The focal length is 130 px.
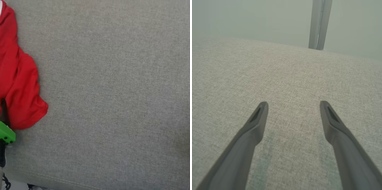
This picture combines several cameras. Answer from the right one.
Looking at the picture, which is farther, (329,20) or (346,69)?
(329,20)

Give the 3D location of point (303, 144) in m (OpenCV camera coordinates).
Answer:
(0.015, 0.045, 0.117)

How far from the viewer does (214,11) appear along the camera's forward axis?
1.921 feet

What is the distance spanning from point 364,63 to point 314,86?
0.13 m

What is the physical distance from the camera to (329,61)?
238 millimetres

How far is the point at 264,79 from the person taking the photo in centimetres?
19.0

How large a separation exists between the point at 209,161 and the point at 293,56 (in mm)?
205

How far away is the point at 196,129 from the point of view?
0.13 m

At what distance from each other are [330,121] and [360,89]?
0.390ft

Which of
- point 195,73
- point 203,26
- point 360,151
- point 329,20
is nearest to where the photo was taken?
point 360,151

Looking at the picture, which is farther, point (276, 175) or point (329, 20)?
point (329, 20)

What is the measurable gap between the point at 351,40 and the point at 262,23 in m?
0.36

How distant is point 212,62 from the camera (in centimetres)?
22.8

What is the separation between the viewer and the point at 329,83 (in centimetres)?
18.5

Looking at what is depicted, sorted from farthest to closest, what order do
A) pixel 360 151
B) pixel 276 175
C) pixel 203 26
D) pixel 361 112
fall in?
1. pixel 203 26
2. pixel 361 112
3. pixel 276 175
4. pixel 360 151

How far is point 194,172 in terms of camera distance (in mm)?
102

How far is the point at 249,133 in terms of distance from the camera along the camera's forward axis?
0.08m

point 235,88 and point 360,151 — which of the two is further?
point 235,88

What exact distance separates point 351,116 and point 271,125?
0.285ft

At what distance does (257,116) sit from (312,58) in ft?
0.62

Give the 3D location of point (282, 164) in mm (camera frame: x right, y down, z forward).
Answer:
(-4, 57, 105)

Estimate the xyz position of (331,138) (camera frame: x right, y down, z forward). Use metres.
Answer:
(0.029, 0.029, 0.084)

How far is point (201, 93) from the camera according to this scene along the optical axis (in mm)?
168
